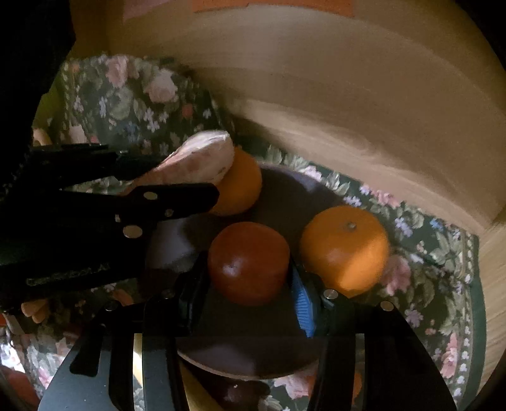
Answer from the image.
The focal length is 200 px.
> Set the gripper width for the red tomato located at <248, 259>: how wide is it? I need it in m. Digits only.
0.043
